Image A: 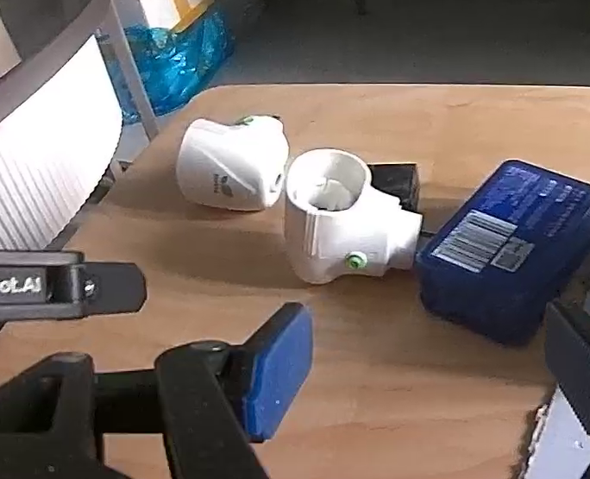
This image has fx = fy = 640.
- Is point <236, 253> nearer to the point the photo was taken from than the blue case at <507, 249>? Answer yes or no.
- No
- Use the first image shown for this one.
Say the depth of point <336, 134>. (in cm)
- 42.7 cm
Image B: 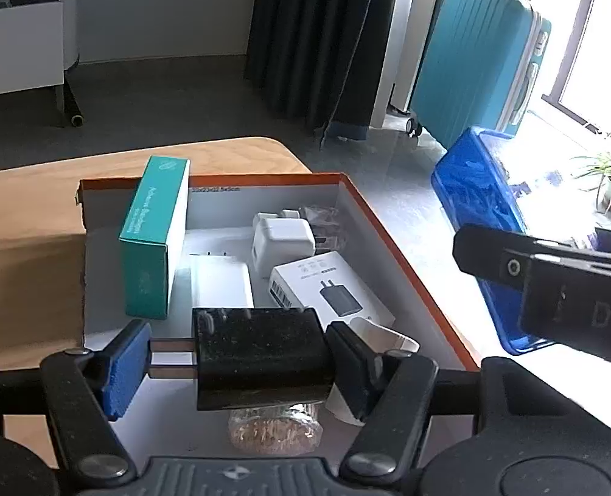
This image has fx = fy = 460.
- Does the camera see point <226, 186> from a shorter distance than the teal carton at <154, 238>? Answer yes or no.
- No
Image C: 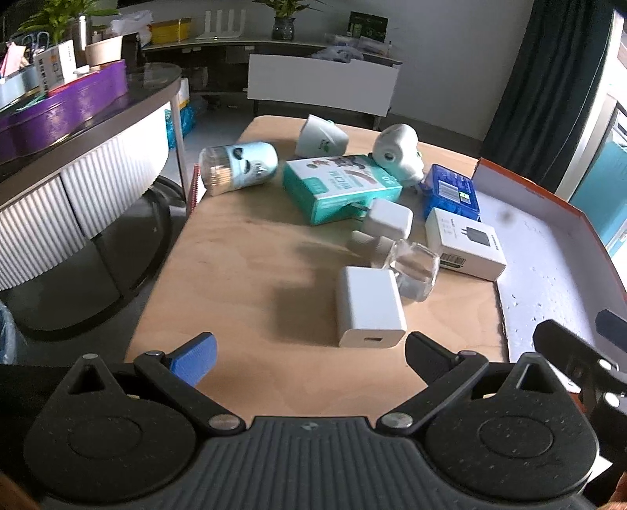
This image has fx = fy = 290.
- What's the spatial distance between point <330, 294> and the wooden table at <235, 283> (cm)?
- 6.8 cm
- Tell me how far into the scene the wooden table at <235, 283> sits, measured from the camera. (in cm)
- 20.4 cm
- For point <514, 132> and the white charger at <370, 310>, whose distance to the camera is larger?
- Point <514, 132>
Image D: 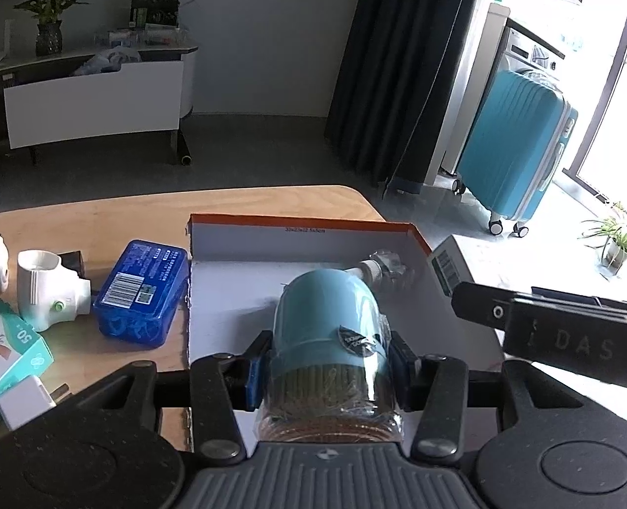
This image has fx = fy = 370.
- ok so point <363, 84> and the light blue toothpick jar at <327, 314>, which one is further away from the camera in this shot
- Point <363, 84>
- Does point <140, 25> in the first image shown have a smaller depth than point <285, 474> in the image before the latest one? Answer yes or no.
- No
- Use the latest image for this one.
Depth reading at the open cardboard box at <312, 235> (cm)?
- 34.8 cm
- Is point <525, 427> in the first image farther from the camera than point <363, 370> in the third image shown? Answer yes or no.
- Yes
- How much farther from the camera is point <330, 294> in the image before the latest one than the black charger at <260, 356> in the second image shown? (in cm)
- 7.9 cm
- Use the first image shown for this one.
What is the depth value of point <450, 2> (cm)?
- 141.0 cm
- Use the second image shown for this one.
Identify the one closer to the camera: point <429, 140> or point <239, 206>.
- Point <239, 206>
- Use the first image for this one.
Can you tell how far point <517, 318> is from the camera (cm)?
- 25.7 cm
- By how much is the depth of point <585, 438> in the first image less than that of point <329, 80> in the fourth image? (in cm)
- 132.8 cm
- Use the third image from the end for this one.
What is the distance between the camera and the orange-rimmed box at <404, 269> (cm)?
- 32.3 cm
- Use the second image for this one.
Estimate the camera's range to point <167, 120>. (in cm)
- 128.3 cm
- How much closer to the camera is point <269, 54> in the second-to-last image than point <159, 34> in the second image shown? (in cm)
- 48.5 cm
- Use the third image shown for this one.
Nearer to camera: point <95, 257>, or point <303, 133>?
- Point <303, 133>
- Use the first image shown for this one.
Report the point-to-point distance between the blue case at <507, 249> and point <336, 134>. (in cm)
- 18.6 cm
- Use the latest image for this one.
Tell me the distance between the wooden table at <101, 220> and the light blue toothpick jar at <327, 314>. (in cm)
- 34.1 cm
